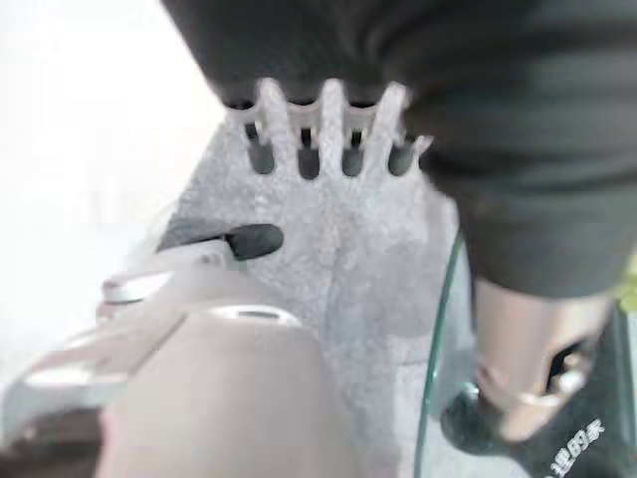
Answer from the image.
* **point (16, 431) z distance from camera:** 8.3 cm.
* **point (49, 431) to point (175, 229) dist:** 59.3 cm.
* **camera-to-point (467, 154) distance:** 5.1 cm.
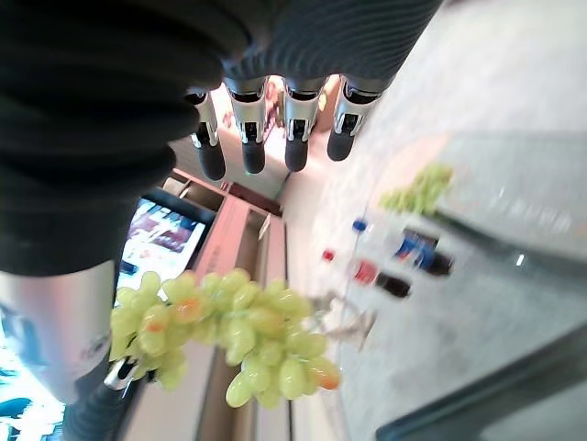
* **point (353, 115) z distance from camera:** 15.1 cm.
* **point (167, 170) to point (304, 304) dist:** 20.3 cm.
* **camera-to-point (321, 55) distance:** 8.1 cm.
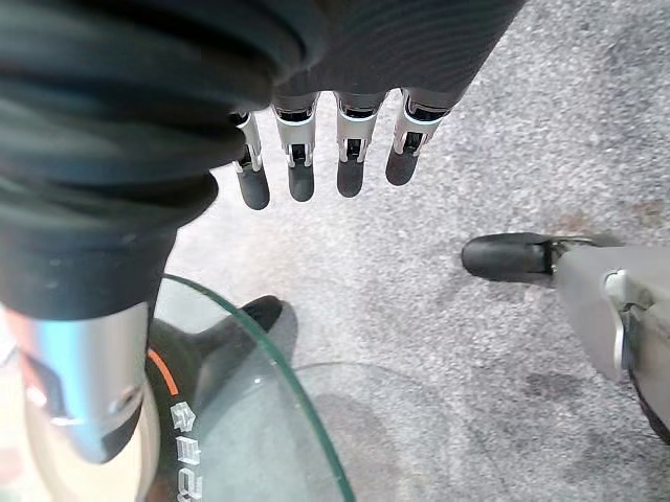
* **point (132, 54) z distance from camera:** 3.8 cm.
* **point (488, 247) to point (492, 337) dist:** 14.3 cm.
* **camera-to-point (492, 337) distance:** 52.1 cm.
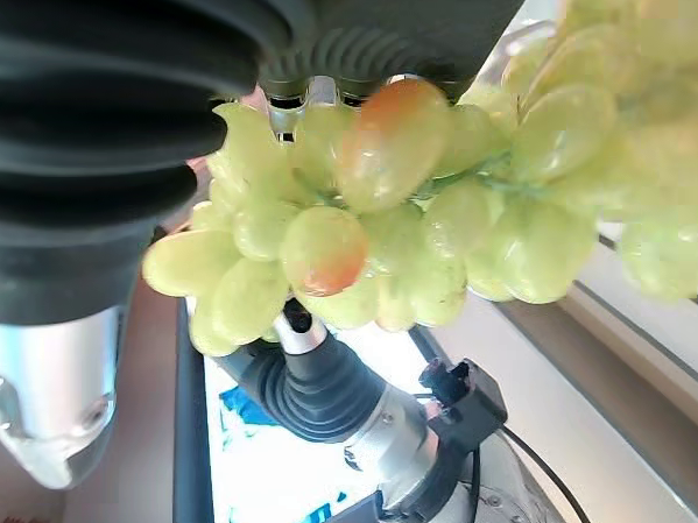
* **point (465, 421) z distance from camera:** 18.8 cm.
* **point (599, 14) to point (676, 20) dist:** 1.6 cm.
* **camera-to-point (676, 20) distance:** 8.0 cm.
